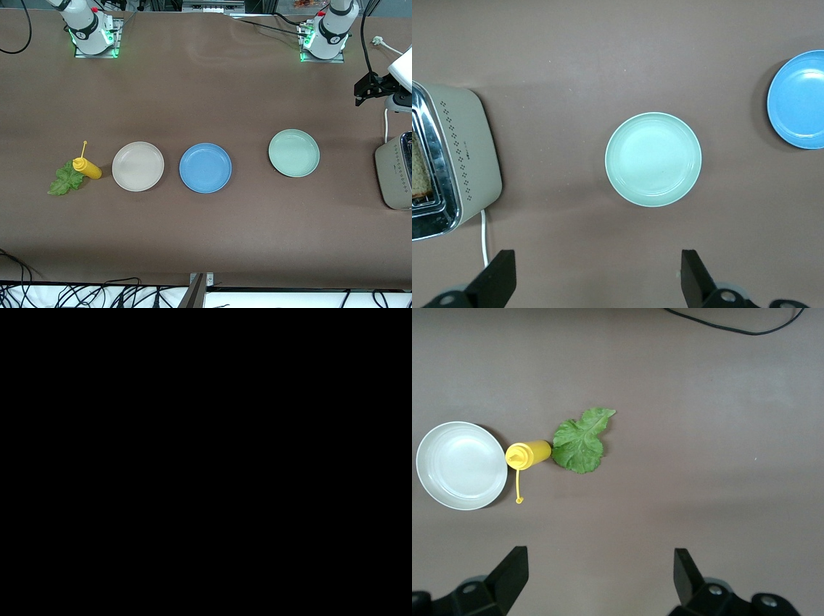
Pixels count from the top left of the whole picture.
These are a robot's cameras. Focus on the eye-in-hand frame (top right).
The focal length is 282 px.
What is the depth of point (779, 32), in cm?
56.7
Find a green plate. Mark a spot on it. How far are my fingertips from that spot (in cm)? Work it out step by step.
Where the fingertips would meet: pixel (599, 255), depth ≈ 16.4 cm
Green plate: pixel (653, 159), depth ≈ 60.0 cm
Ahead = object depth - fingertip depth = 60.0 - 16.4 = 43.6 cm
Right of the fingertips ≈ 8.8 cm
Down from the fingertips ≈ -4.0 cm
Total distance = √(ahead² + right² + down²) = √(43.6² + 8.8² + (-4.0)²) = 44.7 cm
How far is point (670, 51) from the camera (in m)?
0.574
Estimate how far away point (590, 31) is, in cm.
56.9
